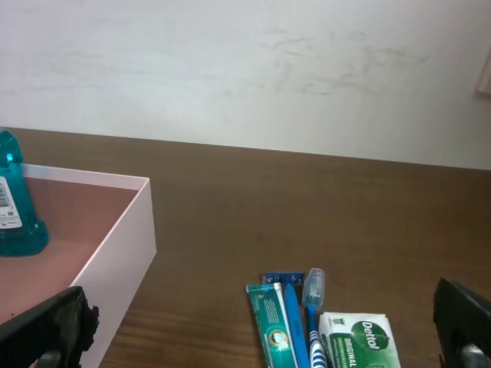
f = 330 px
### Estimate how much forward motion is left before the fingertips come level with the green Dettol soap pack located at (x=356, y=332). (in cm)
11.0 centimetres

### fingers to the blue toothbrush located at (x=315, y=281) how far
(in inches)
9.0 inches

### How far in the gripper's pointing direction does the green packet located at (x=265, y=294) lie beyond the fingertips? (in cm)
16.3 centimetres

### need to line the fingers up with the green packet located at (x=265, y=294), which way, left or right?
right

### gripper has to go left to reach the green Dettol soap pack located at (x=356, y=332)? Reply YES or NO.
NO

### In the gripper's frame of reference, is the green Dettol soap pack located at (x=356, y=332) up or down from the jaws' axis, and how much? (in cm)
13.7 centimetres down

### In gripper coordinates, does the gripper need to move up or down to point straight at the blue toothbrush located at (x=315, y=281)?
down

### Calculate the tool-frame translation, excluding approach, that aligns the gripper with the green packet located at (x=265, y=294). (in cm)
1.5 centimetres right; 15.0 centimetres down

